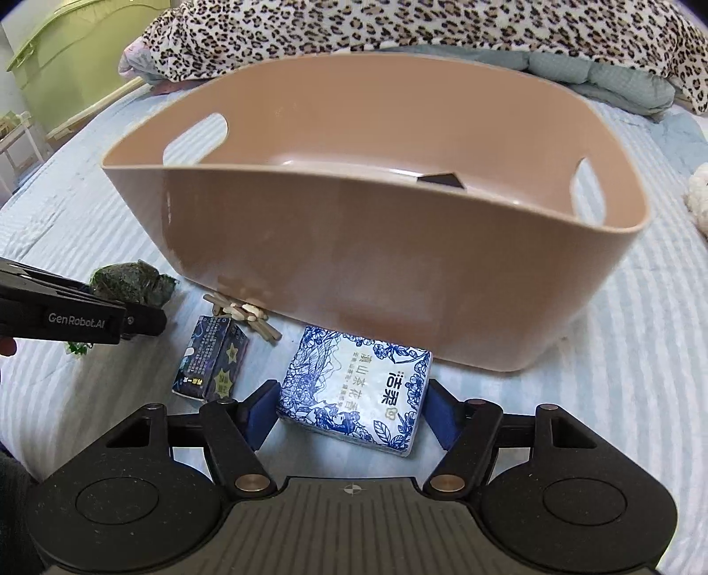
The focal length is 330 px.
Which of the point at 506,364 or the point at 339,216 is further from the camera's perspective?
the point at 506,364

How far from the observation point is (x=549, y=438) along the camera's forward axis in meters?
0.067

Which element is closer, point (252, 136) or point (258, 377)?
point (258, 377)

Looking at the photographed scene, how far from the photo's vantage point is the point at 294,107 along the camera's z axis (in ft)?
0.877

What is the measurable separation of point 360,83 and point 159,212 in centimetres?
19.6

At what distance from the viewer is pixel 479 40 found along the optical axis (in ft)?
1.397

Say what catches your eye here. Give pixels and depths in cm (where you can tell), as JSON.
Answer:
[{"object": "grey quilt", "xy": [597, 74]}, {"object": "green bin", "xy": [66, 58]}, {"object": "basket", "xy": [398, 274], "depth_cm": 12.0}, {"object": "leopard-print blanket", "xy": [398, 26]}, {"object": "blue-and-white tissue pack", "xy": [358, 391], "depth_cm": 12.0}, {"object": "dark small carton", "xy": [212, 362], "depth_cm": 16.0}]

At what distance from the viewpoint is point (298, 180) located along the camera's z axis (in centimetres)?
9.5

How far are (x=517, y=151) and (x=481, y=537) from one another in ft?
0.880

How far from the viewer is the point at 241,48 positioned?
53.5 centimetres

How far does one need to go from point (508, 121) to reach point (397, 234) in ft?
0.638

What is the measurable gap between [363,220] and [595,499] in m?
0.098

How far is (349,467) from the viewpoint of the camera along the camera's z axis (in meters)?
0.149

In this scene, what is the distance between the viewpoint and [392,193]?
8.8cm

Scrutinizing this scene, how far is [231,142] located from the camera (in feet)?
0.850

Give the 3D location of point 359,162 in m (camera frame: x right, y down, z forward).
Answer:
(0.007, -0.140, 0.291)

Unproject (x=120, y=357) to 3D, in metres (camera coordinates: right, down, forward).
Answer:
(-0.168, 0.034, 0.196)

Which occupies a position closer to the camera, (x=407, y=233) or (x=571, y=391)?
(x=407, y=233)
